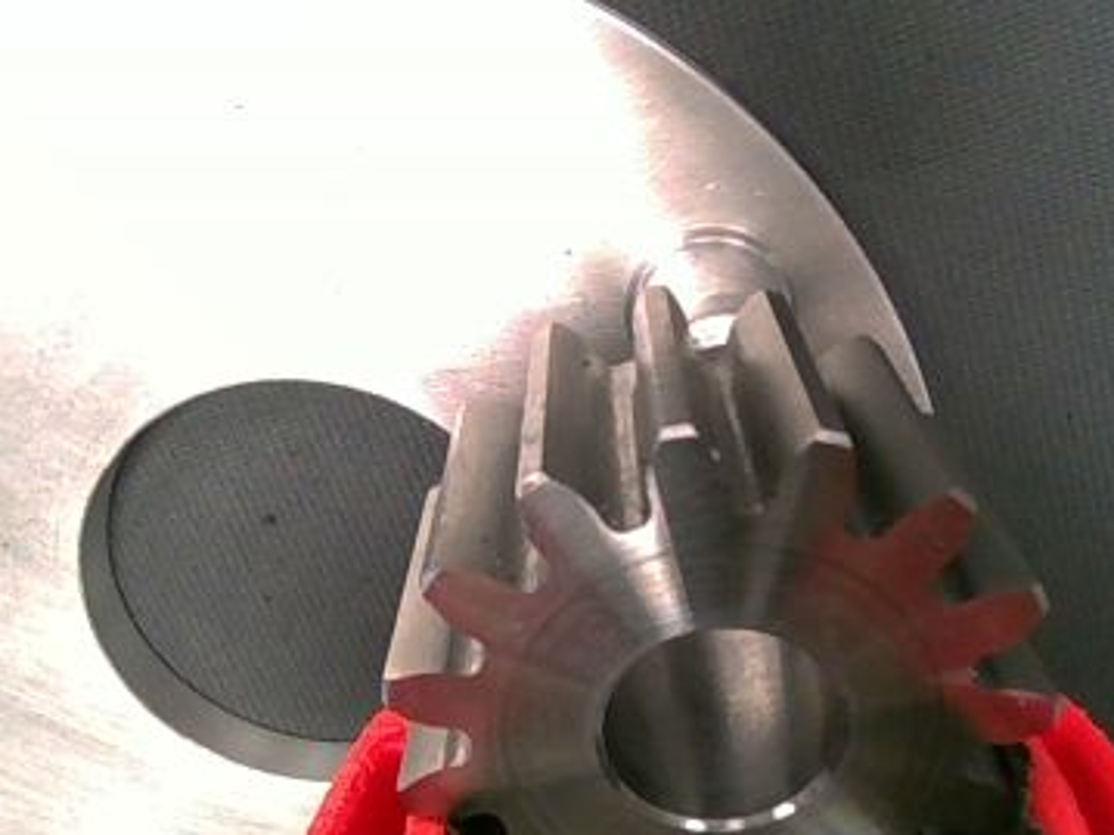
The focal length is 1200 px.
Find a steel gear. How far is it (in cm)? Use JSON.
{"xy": [690, 650], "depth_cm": 7.8}
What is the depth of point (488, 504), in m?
0.078
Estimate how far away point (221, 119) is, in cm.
11.3
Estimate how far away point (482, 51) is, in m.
0.111
